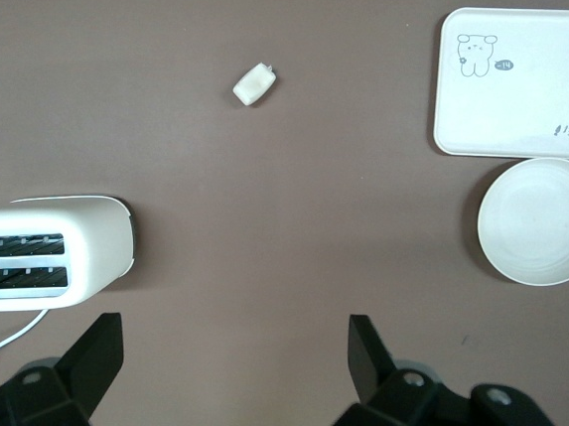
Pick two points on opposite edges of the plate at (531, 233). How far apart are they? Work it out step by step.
Real size: about 19.3 cm
Edges: (525, 161), (525, 284)
Apparent size = 284 - 161 = 123 px
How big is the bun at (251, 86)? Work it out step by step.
Real size: about 6.9 cm
Edges: (239, 99), (271, 67)
Apparent size = sqrt((271 - 239)^2 + (99 - 67)^2) = 45 px
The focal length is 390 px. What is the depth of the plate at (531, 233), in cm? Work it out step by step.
Distance from the camera = focal length * real size / apparent size = 390 * 19.3 / 123 = 61.2 cm
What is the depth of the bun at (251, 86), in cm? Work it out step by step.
Distance from the camera = focal length * real size / apparent size = 390 * 6.9 / 45 = 59.8 cm
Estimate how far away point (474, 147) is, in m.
0.60
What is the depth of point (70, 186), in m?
0.63
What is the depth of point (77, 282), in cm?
48.1
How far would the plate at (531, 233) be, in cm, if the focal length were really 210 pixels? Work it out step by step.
Distance from the camera = focal length * real size / apparent size = 210 * 19.3 / 123 = 33.0 cm
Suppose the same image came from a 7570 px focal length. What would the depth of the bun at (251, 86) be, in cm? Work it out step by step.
Distance from the camera = focal length * real size / apparent size = 7570 * 6.9 / 45 = 1160.7 cm
